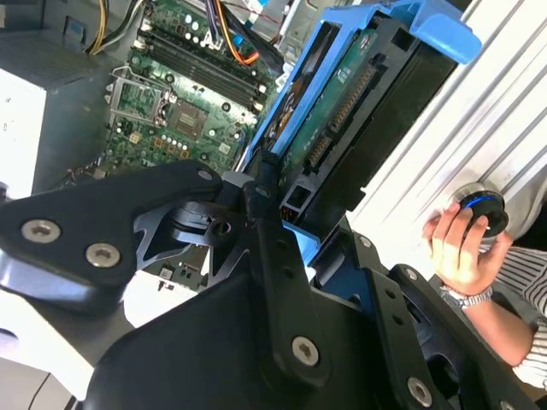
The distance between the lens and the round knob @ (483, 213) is 443 mm.
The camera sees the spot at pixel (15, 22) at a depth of 349 mm.
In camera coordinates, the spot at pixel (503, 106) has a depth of 416 mm.
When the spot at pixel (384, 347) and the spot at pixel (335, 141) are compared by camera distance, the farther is the spot at pixel (335, 141).
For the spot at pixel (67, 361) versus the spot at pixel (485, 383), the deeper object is the spot at pixel (485, 383).
